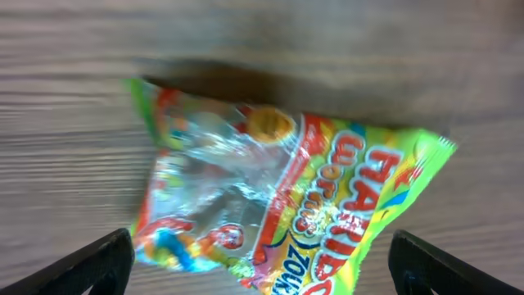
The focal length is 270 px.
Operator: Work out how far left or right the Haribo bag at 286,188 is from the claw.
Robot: Roughly 14 millimetres right.
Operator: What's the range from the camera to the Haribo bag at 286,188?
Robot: Its depth is about 139 millimetres.
